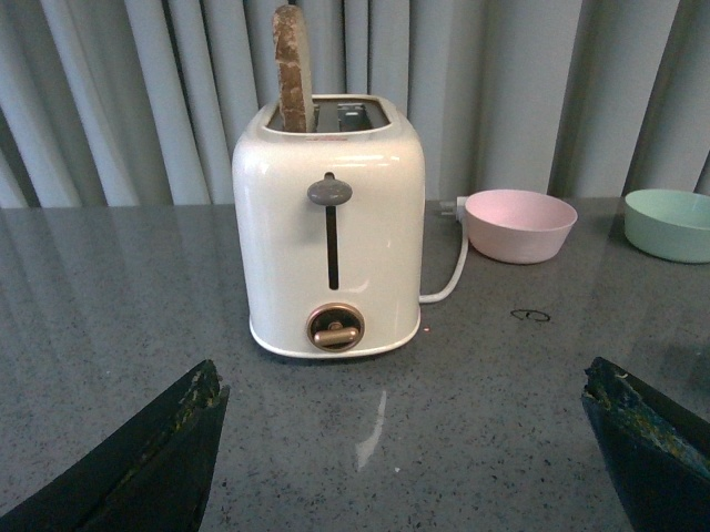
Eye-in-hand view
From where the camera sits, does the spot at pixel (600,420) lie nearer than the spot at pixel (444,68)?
yes
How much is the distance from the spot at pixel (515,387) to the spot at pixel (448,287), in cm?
approx. 13 cm
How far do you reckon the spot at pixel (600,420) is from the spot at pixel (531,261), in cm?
approx. 39 cm
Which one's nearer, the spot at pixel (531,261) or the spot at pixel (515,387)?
the spot at pixel (515,387)
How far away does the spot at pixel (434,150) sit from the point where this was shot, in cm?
approx. 59 cm
